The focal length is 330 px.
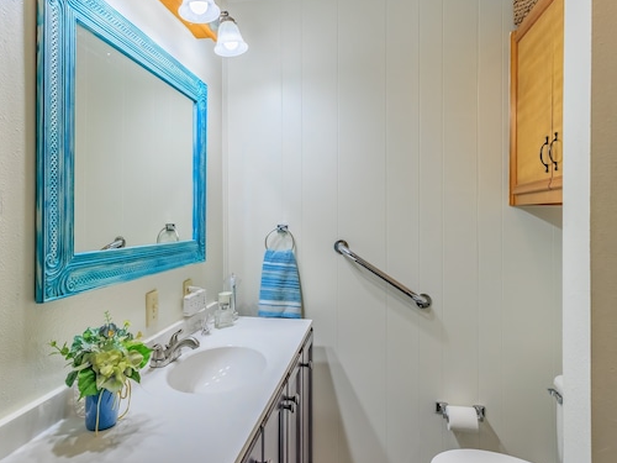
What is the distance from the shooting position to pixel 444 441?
5.13 feet

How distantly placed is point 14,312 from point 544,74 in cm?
169

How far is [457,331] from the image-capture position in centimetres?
153

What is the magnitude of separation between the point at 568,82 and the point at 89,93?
1.17 meters

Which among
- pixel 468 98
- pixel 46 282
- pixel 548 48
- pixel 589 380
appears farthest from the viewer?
pixel 468 98

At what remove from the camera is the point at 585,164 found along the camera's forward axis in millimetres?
539

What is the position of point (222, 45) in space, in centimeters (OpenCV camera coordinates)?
(-35, -78, 140)

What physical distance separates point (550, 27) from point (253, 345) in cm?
156

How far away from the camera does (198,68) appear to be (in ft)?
5.06

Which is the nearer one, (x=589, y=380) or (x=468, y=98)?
(x=589, y=380)

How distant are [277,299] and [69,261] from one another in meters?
0.91

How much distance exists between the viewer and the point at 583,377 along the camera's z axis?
1.84 ft

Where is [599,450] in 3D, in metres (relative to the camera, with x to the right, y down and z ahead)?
(0.51, 0.38, 0.54)

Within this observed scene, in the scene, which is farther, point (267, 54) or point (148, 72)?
point (267, 54)

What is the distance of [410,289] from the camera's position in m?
1.56

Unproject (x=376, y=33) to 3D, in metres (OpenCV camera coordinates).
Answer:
(0.34, -0.96, 1.55)

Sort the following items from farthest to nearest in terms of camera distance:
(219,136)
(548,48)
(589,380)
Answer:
(219,136) → (548,48) → (589,380)

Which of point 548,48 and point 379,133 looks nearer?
point 548,48

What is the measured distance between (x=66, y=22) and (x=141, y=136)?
382 mm

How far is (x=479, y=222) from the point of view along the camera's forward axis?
4.86 feet

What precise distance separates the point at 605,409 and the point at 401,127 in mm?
1291

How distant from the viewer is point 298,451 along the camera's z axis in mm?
1318

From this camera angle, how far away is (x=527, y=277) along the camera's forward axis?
56.9 inches
